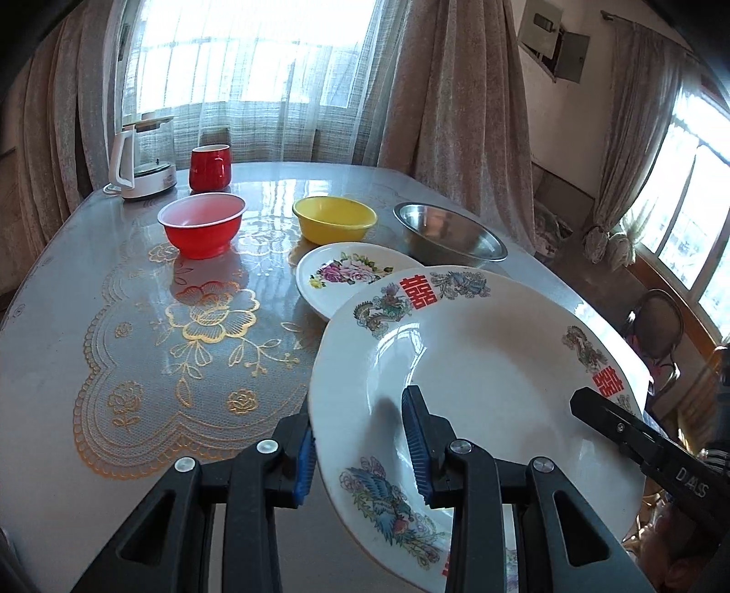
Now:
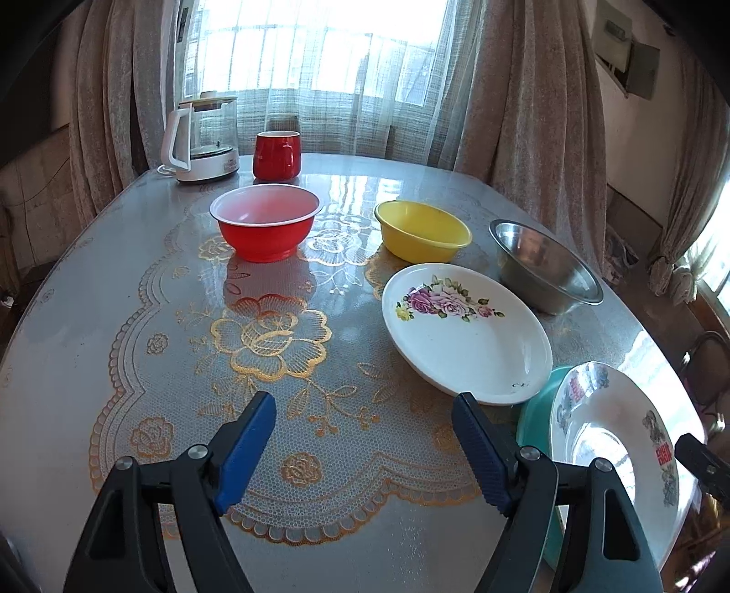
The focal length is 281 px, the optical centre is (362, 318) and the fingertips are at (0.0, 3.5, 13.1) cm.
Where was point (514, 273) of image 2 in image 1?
[419, 246]
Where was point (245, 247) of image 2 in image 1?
[187, 246]
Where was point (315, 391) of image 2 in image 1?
[249, 345]
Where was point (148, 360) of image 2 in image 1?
[116, 342]
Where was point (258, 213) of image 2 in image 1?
[196, 217]
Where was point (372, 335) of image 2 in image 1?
[292, 302]
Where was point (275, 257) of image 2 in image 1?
[212, 253]
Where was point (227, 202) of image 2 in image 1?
[170, 211]
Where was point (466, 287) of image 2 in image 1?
[372, 259]
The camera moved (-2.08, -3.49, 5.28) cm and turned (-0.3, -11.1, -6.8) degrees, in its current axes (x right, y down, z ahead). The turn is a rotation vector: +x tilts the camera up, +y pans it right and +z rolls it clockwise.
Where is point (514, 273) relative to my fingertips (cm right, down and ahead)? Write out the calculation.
Match in image 1: (419, 246)
Lens distortion: too large to triangulate
Depth ≈ 27.7 cm
Right of the camera ≈ 16.9 cm
Down from the camera ≈ -5.0 cm
Offset = (right, down, depth) − fingertips = (16.9, -5.0, 27.7) − (0.0, 3.5, 13.1) = (16.9, -8.5, 14.6) cm
Between the fingers? no
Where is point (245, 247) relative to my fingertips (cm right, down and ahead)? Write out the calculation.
Match in image 1: (187, 246)
Lens distortion: too large to triangulate
Depth ≈ 24.0 cm
Right of the camera ≈ -10.9 cm
Down from the camera ≈ -6.6 cm
Offset = (right, down, depth) − fingertips = (-10.9, -6.6, 24.0) − (0.0, 3.5, 13.1) = (-10.9, -10.1, 10.9) cm
Between the fingers? no
